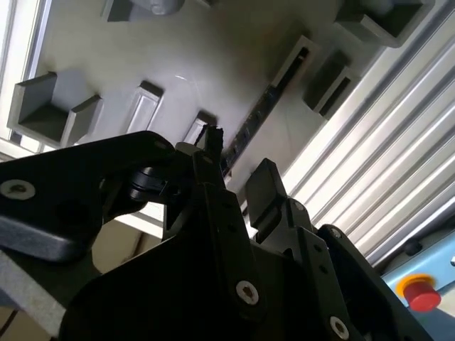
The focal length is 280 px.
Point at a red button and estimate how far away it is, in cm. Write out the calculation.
Position in the image: (422, 298)
Edge pixels: (415, 282), (429, 311)
Size in pixels = sqrt((429 - 415)**2 + (311 - 282)**2) = 32 px
True size ~ 2.9 cm
Depth = focal length * true size / size in pixels = 280 * 2.9 / 32 = 25.4 cm
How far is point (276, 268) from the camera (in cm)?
8.4
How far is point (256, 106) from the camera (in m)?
0.218
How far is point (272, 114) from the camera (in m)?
0.221
